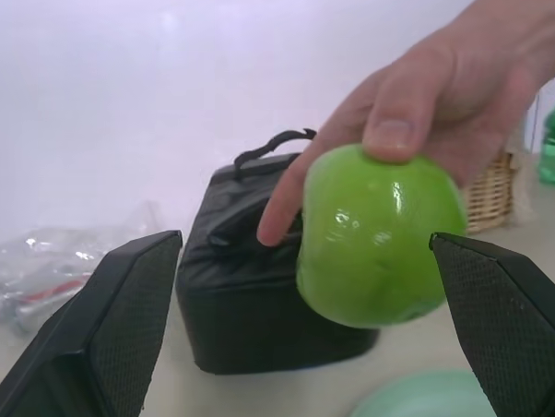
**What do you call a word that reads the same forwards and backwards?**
A palindrome

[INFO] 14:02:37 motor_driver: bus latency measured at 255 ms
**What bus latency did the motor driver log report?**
255 ms

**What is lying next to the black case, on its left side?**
A crumpled clear plastic bag is next to the black case.

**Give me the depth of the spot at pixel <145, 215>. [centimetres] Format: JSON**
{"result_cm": 60.6}

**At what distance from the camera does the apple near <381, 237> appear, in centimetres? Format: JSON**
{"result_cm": 11.5}

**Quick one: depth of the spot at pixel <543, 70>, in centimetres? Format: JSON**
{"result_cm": 17.4}

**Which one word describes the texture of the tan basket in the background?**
Woven

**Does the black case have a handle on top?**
Yes, the black case has a handle on top.

